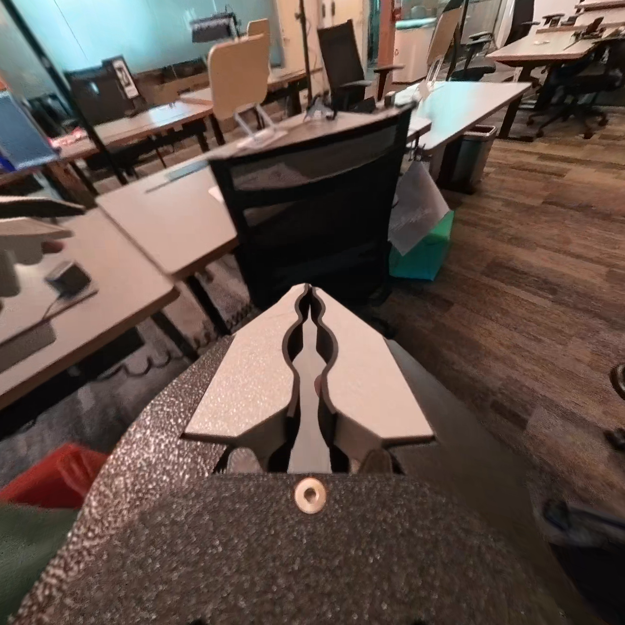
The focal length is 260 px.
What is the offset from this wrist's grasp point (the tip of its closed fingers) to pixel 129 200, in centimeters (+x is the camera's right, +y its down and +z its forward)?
(-69.7, -41.0, 84.3)

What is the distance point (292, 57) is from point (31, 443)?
607.4 cm

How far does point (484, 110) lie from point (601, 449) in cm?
167.3

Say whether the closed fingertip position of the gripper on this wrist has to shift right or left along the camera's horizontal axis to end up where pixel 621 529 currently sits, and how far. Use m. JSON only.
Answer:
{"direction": "right", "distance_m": 0.877}

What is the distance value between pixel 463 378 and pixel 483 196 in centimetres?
172.3

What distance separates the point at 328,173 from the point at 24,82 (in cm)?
425.6

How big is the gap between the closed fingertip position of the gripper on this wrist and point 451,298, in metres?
1.561

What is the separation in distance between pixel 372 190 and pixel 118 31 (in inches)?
177.16

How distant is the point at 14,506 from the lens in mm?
792

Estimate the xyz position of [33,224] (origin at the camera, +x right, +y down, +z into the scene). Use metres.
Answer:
(-0.208, -0.065, 0.195)

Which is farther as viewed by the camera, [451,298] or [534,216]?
[534,216]

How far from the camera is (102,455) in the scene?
41.01 inches

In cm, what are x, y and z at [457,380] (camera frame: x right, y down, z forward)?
(65.5, 30.5, 118.5)

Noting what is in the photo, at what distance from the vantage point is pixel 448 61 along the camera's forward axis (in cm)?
457.8

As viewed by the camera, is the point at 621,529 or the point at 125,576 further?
the point at 621,529

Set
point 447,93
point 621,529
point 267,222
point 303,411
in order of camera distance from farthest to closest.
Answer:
point 447,93
point 621,529
point 267,222
point 303,411

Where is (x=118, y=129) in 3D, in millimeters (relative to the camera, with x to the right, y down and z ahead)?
(-1508, -1422, 2036)

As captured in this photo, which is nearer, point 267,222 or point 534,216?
point 267,222

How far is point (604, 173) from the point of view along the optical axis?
6.982 ft

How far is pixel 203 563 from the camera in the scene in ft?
0.136

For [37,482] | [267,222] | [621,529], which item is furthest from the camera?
[37,482]

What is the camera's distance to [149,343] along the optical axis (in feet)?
5.168

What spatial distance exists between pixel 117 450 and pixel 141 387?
161.4 cm

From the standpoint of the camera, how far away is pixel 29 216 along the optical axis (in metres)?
0.229

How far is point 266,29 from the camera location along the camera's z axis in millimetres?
2168

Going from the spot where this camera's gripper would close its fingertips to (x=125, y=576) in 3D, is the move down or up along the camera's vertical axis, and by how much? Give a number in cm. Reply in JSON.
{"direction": "down", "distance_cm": 5.5}

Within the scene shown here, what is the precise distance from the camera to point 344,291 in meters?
0.996
